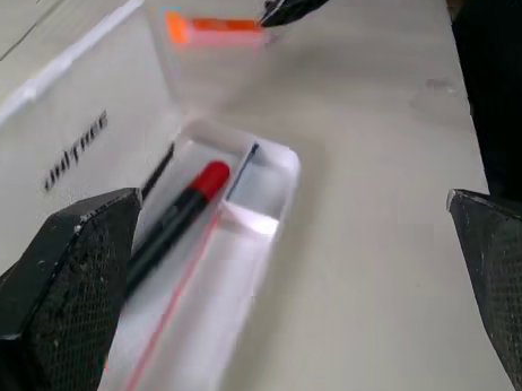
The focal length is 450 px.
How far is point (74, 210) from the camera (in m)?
0.08
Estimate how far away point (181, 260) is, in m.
0.25
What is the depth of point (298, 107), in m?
0.36
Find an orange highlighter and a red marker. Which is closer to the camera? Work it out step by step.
Orange highlighter: pixel (189, 31), depth: about 38.7 cm
Red marker: pixel (179, 217), depth: about 25.6 cm
Depths: 25.6 < 38.7
Closer to the camera: red marker
